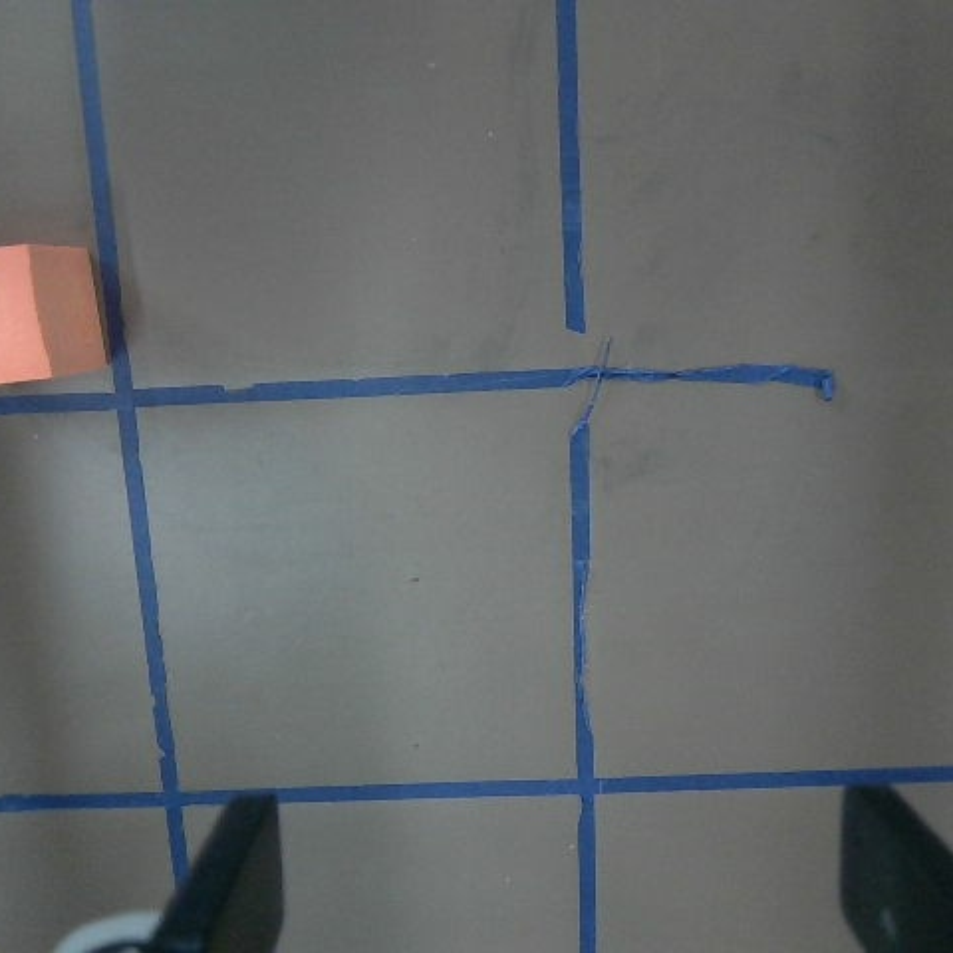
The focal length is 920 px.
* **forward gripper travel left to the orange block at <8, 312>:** 28.2 cm
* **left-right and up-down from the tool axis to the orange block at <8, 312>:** 23.9 cm left, then 10.7 cm up
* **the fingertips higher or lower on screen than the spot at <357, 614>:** lower
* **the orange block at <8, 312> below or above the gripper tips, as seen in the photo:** above
